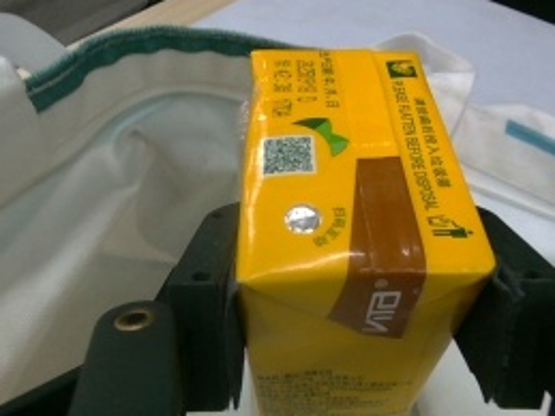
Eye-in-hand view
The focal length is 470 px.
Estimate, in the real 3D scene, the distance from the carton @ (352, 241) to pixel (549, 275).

3.1 cm

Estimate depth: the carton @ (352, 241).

7.6 cm

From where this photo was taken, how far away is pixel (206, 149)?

18.2 cm

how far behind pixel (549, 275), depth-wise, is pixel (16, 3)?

154.9 cm

